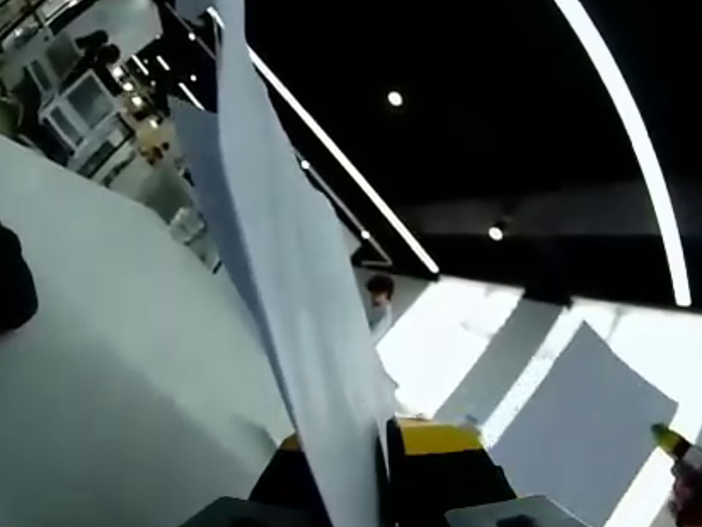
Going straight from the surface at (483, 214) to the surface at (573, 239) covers 3.3 feet.
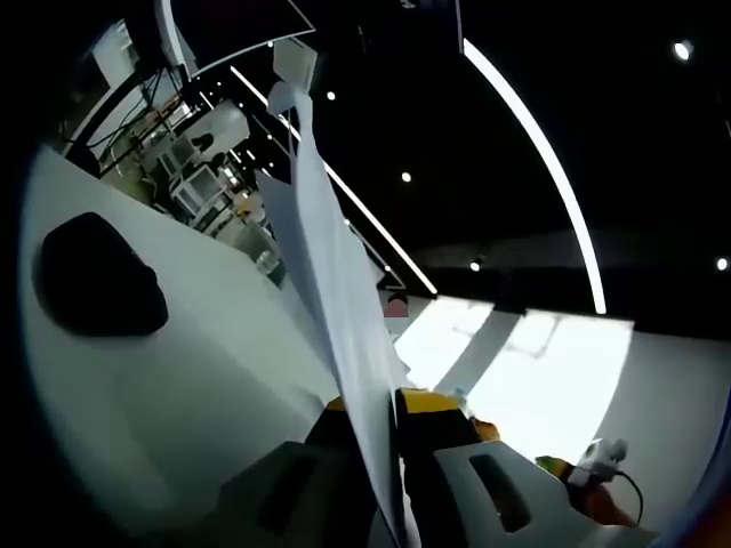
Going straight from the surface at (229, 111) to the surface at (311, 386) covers 21.7 feet.
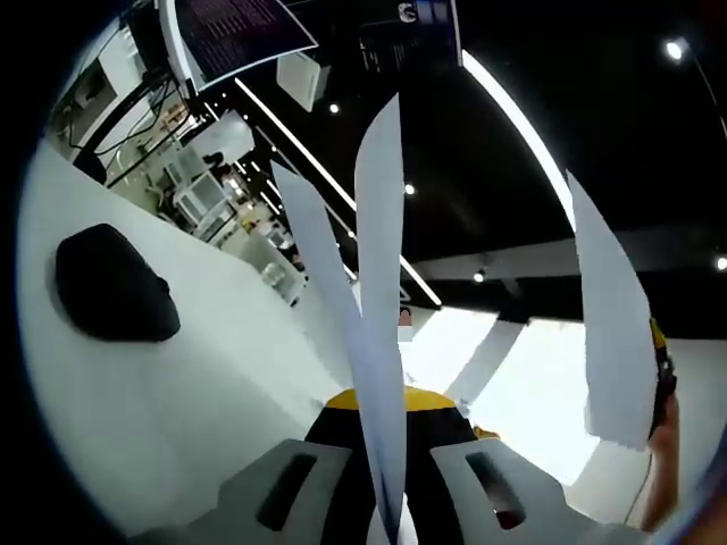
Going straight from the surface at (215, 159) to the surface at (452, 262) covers 12.6 feet.
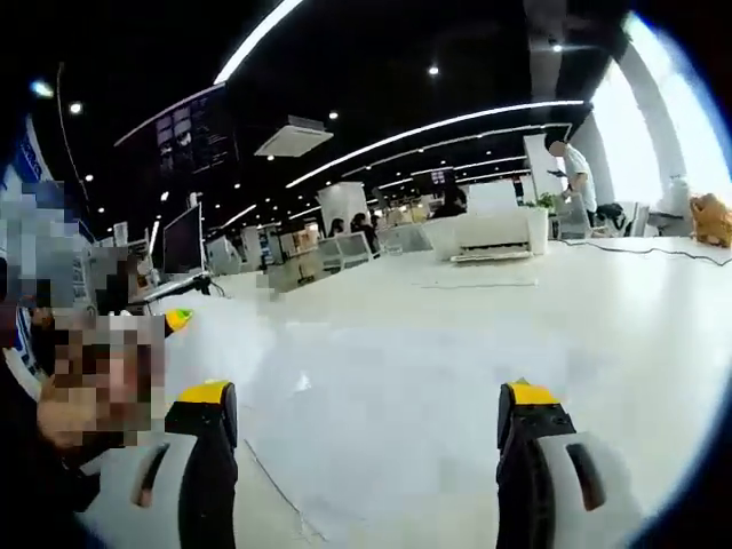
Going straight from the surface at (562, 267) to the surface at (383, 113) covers 11.7 feet.
